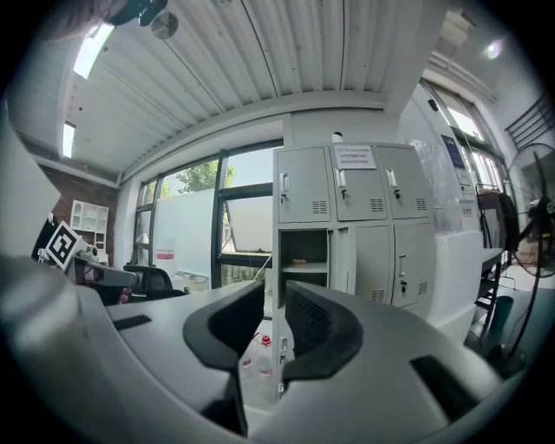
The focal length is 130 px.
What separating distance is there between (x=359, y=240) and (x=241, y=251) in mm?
1388

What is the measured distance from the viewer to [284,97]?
3.951 feet

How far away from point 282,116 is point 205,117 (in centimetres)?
111.5

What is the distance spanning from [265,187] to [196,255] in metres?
1.399

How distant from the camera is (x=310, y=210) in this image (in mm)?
635

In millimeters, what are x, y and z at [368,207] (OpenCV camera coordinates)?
(450, -57, 566)

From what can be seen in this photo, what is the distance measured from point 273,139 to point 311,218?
1.468 metres

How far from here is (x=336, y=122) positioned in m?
1.153

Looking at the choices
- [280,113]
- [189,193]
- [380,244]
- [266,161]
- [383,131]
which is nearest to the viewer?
[380,244]

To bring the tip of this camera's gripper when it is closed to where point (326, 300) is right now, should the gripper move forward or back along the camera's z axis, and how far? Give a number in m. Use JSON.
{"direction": "back", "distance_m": 0.037}

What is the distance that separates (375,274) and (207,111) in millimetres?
2396

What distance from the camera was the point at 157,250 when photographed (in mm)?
1122

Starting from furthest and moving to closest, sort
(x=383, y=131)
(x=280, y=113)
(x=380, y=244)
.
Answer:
(x=280, y=113) > (x=383, y=131) > (x=380, y=244)

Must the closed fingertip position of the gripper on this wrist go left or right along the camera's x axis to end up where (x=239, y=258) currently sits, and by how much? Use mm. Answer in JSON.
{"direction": "left", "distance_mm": 410}

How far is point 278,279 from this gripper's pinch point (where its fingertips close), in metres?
0.583

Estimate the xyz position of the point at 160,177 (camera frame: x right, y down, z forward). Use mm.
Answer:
(-2423, -879, 2150)

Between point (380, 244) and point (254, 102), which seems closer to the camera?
point (380, 244)

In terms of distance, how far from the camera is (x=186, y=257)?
176.9cm

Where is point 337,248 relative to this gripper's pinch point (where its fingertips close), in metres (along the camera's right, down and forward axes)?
(0.245, 0.061, 0.368)

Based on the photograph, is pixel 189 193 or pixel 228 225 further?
pixel 189 193

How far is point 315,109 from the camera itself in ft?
4.048

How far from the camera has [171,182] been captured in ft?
6.912

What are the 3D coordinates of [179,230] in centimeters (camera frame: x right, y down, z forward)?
(-157.9, 18.1, 186.0)

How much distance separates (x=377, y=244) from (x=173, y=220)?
2680 millimetres

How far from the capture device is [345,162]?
24.17 inches

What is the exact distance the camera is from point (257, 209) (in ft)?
5.268
